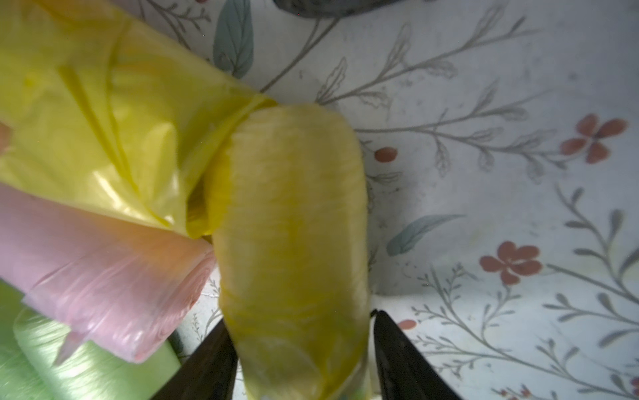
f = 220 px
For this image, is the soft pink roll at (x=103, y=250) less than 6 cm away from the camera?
no
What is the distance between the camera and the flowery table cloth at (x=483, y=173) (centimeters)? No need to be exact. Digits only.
8
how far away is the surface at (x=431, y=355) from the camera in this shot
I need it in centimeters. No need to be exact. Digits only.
11
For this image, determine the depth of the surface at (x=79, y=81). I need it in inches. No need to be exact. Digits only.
2
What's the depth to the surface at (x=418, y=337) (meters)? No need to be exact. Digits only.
0.11
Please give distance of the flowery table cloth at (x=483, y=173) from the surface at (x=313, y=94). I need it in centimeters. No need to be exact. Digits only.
7
